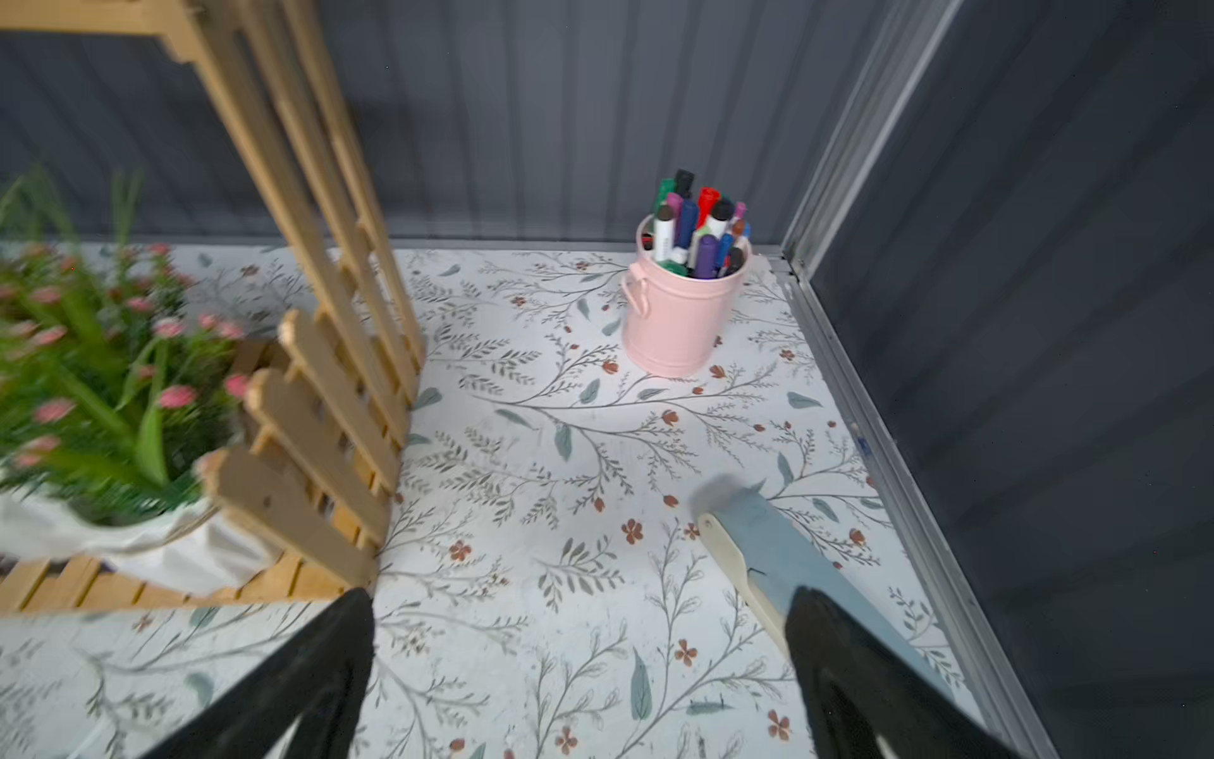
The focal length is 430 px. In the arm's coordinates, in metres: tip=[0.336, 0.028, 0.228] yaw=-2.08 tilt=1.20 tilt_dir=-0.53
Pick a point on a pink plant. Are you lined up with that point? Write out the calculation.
Pink plant: at (179, 396)
Spot straight below the gripper: (571, 722)
Error right in the image ≈ -0.218 m
Error up in the image ≈ 0.115 m
Image right, in the arm's axes = (cos(yaw), sin(yaw)) = (cos(-2.08), sin(-2.08)) = (-0.487, -0.873)
Image up, in the arm's axes = (-sin(yaw), cos(yaw)) = (0.873, -0.487)
Move = error right · image right + error up · image up = -0.218 · (-0.487, -0.873) + 0.115 · (0.873, -0.487) = (0.207, 0.134) m
Goal = tip + move = (0.336, 0.028) + (0.207, 0.134) = (0.543, 0.162) m
Length of the move = √(0.207² + 0.134²) = 0.247 m
Lined up (within 0.02 m)? 0.247 ≥ 0.02, so no
